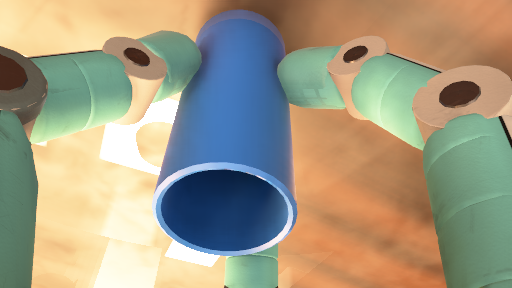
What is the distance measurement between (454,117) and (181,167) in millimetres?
67

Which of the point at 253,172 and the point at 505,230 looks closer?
the point at 505,230

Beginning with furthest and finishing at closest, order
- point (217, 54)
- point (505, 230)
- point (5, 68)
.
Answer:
point (217, 54)
point (5, 68)
point (505, 230)

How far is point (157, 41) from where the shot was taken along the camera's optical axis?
0.438 feet

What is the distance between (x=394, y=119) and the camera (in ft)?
0.358

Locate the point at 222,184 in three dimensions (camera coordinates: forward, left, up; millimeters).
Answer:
(152, 12, -15)

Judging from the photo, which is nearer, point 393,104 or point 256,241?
point 393,104

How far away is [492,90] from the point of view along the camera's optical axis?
9.1cm

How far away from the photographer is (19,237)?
2.79 inches

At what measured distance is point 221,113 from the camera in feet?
0.395

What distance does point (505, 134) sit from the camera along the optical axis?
8.2 centimetres

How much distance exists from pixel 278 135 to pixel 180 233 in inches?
1.70

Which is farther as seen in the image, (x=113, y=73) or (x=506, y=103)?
(x=113, y=73)

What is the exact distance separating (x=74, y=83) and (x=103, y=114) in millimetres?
13

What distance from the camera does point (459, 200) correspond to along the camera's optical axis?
7.7 cm

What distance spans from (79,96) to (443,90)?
0.089 metres

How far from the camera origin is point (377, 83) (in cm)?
11.5

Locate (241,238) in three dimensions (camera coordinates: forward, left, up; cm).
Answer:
(13.4, 0.5, -3.1)

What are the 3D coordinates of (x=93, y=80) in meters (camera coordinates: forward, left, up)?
(0.106, 0.042, 0.017)

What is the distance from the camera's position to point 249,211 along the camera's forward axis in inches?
5.56

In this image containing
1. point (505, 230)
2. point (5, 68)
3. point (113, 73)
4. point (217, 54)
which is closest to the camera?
point (505, 230)

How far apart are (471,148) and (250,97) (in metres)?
0.067
